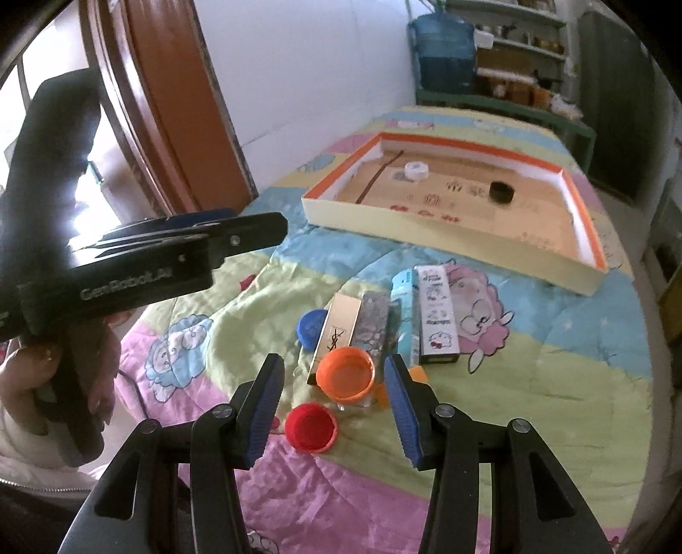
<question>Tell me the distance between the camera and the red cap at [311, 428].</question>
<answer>Roughly 0.14 m from the viewpoint.</answer>
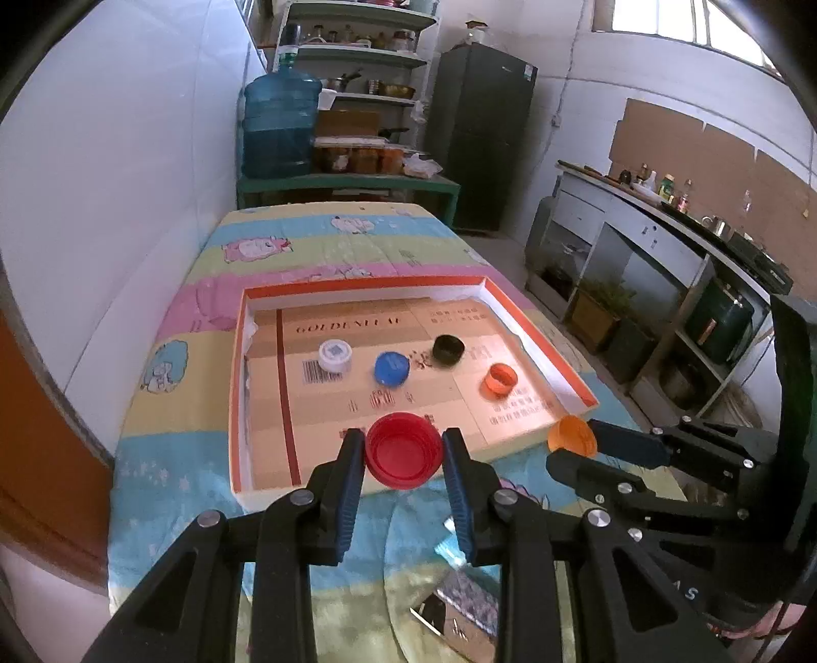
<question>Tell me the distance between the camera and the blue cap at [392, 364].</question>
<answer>Roughly 0.26 m from the viewpoint.</answer>
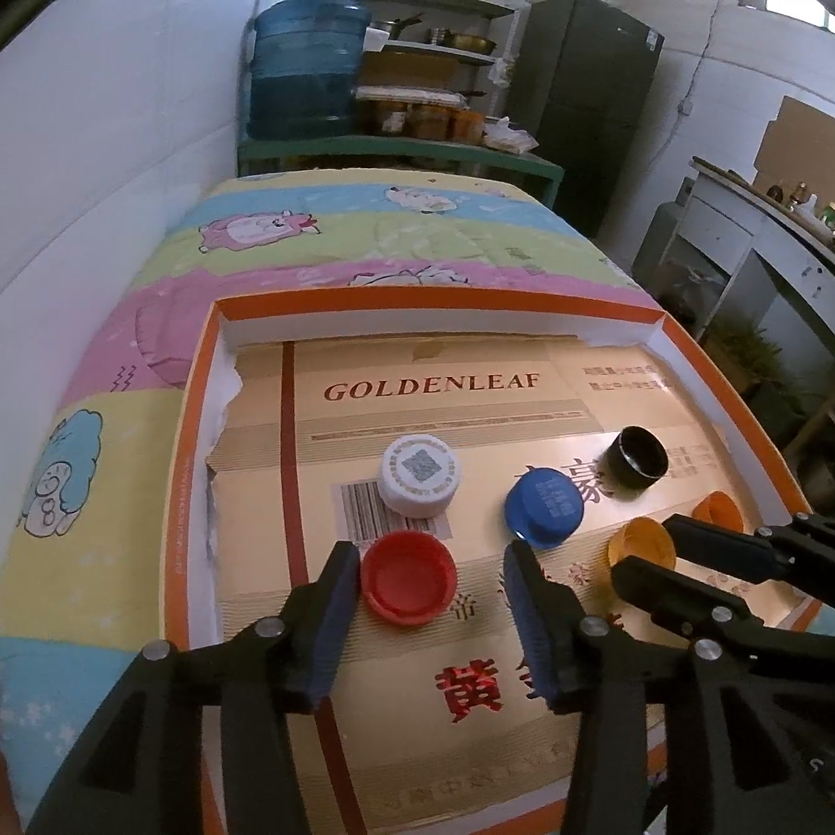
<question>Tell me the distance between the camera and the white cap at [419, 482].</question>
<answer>Roughly 0.14 m from the viewpoint.</answer>
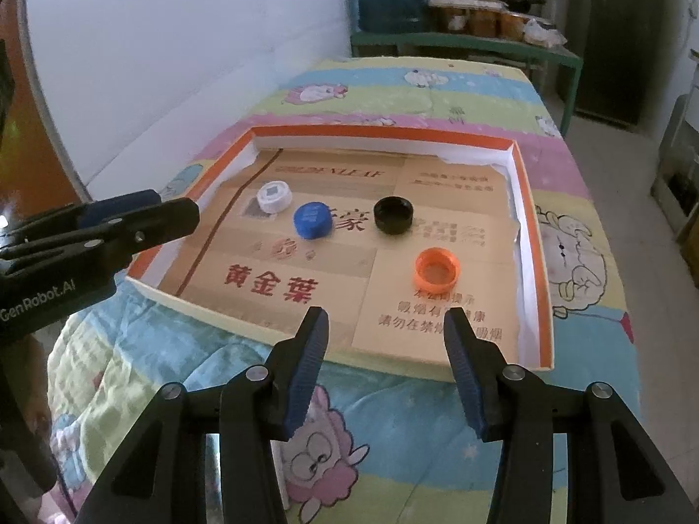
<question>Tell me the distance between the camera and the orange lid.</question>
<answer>Roughly 0.20 m from the viewpoint.</answer>
